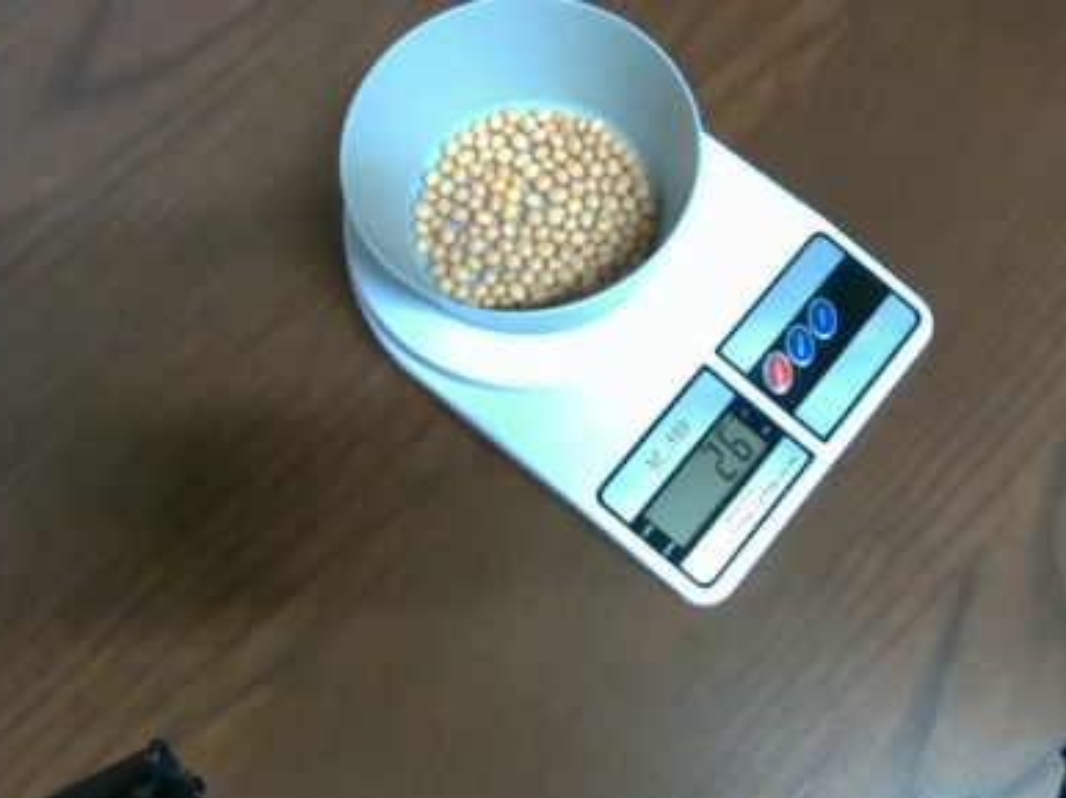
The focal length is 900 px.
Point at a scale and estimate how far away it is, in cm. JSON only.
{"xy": [677, 410], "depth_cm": 34.2}
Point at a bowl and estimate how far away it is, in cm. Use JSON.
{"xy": [506, 53], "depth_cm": 32.6}
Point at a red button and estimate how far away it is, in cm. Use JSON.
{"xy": [777, 368], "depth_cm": 34.8}
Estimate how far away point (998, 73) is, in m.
0.400
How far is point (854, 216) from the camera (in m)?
0.384
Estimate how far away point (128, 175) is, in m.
0.387
